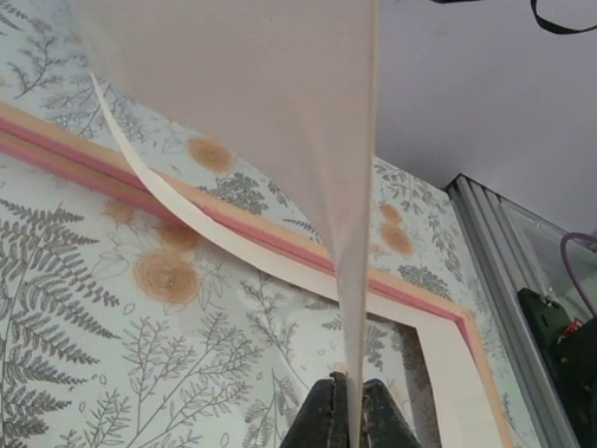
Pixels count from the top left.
<question>Which one's further back, the surface at 150,339 or the surface at 521,36?</question>
<answer>surface at 521,36</answer>
<question>Which is further into the scene, the surface at 525,292 or the surface at 127,297?</question>
<answer>surface at 525,292</answer>
<question>How long would a straight line from the surface at 150,339 to the surface at 127,297 be, in cm? Leave out the unit.</question>
<answer>3.0</answer>
<question>is the camera less than 20 centimeters away from the surface at 101,103</question>
<answer>No.</answer>
